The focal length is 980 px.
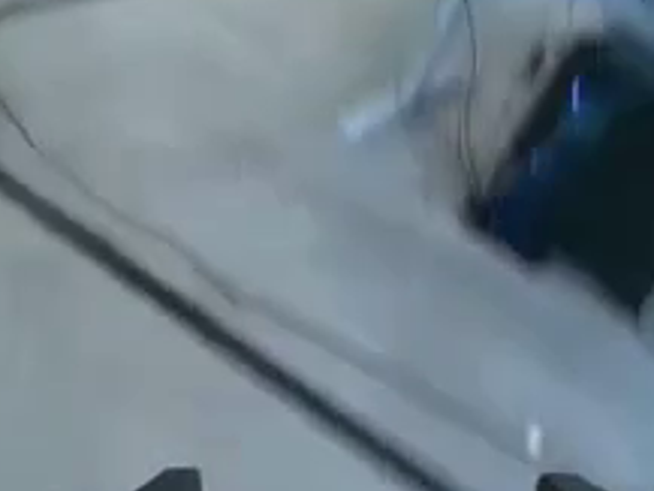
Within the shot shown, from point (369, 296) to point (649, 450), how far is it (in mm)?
624

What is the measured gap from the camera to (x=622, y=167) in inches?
83.30

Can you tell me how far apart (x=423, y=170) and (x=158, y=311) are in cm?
98.1

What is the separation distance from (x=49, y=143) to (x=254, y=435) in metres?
0.832

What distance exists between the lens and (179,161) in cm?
216.8

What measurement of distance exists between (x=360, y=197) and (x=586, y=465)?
0.825m

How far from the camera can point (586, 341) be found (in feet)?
6.992

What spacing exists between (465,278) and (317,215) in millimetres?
353

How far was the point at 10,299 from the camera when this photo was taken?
1655 mm

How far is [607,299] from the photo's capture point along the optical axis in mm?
2252

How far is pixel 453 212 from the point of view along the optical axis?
2.402 m

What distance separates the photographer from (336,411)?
5.581ft

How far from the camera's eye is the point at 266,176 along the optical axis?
223.9 centimetres

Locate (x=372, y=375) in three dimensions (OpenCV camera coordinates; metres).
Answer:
(0.081, 0.241, 1.808)

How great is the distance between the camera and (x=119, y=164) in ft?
6.806

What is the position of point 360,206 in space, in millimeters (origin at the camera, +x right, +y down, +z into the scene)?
(72, -83, 2274)

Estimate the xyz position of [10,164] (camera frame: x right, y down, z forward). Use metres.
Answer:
(-0.627, -0.157, 1.954)
